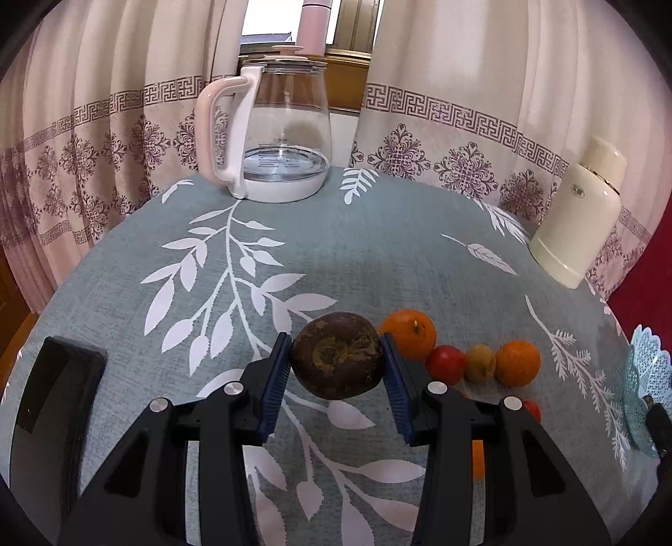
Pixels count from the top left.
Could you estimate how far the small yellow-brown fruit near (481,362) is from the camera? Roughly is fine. 0.15 m.
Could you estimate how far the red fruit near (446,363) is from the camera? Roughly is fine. 0.15 m.
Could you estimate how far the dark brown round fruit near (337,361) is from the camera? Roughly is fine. 0.10 m.
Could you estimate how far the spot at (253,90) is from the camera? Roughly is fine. 0.22 m.
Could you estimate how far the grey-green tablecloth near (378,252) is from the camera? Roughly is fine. 0.26 m.
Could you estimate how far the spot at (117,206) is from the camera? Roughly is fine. 0.51 m.
